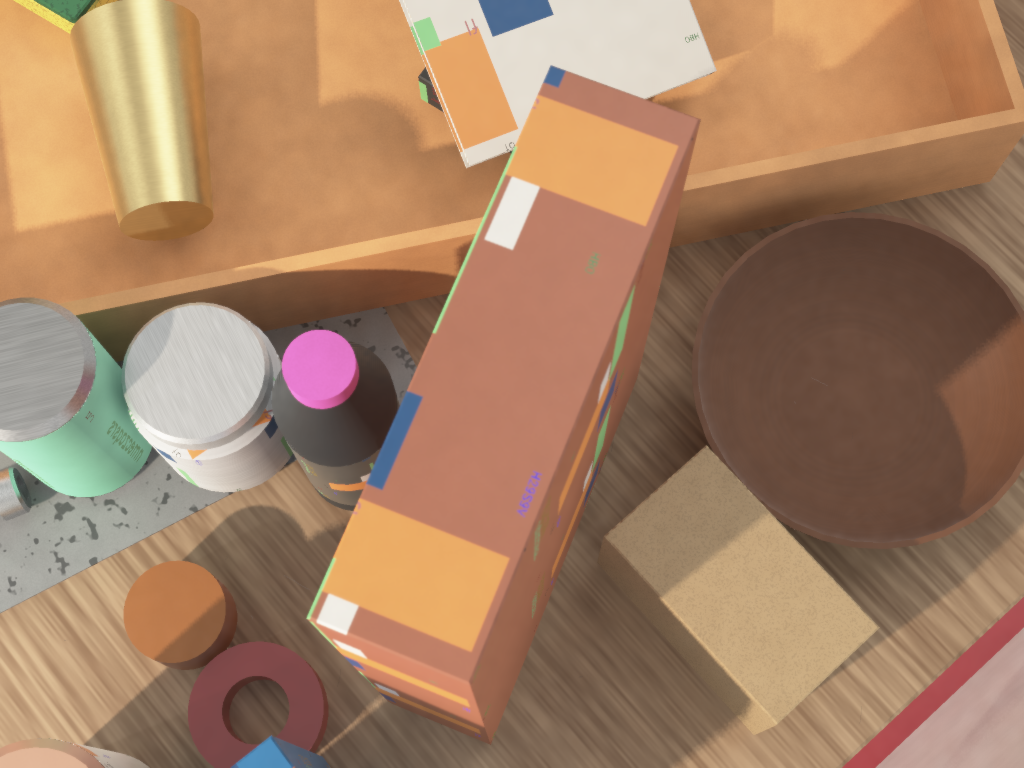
Estimate the camera's range to the jar at [206, 396]. I need it in m. Round it.
0.70 metres
Estimate the camera's range to the cylinder at [180, 615]. I need it in m. Round it.
0.74 metres
Estimate the camera's range to pixel [922, 282]. I need it in m. Round it.
0.80 metres
